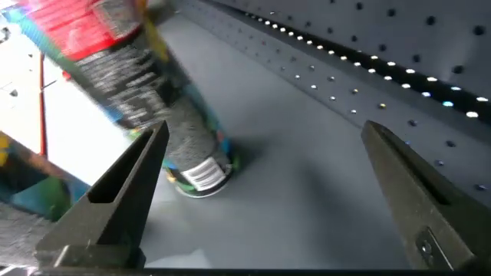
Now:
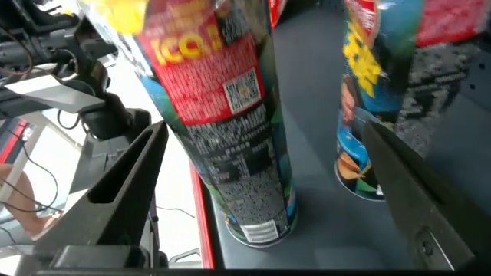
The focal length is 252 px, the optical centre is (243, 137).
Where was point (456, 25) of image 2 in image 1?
[92, 35]
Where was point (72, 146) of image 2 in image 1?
out of view
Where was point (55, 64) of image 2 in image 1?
out of view
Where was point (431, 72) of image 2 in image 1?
[116, 78]
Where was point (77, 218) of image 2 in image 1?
on the gripper
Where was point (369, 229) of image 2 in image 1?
[197, 225]
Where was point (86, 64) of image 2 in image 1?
out of view
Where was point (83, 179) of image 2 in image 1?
out of view
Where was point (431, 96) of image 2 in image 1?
[143, 98]
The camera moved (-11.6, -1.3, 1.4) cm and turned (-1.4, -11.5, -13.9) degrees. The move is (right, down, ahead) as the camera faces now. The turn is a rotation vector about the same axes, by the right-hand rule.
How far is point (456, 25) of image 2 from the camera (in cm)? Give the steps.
Same point in image 1: (92, 35)
Lens distortion: small
With the camera's turn undone = (92, 35) rotated by (1.4, 11.5, 13.9) degrees = (179, 11)
Parallax in x = 179 − 456 = -277 px
Pixels from centre = 179 − 243 = -64 px
Depth = (focal length × move right − pixels from centre × move ahead) ÷ parallax = (252 × (-11.6) − (-64) × 1.4) ÷ (-277) = (-2923.2 − (-89.6)) ÷ (-277) = -2833.6 ÷ (-277) = 10.2 cm
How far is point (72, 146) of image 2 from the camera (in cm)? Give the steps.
Same point in image 1: out of view, so can't triangulate
Estimated depth ≈ 144.8 cm
